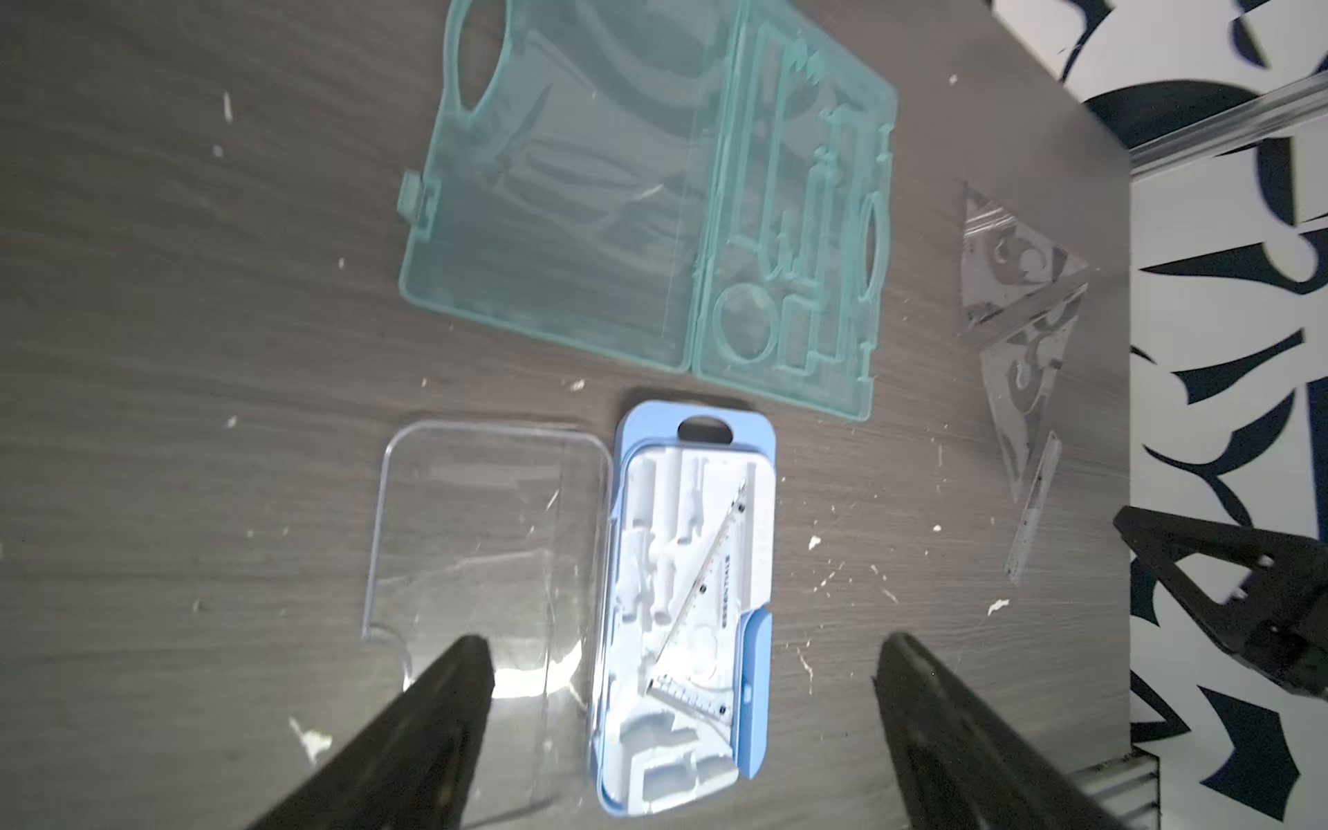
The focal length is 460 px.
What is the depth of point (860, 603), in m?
0.34
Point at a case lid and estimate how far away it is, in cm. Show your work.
Pixel: (491, 523)
Edge pixels: (364, 615), (598, 632)
Span in pixels = √((598 - 364)² + (632 - 615)²) = 235 px
Actual span ≈ 10.8 cm
Depth = focal length × actual span / span in pixels = 460 × 10.8 / 235 = 21.1 cm
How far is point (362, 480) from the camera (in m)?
0.20
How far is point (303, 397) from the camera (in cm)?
19.4
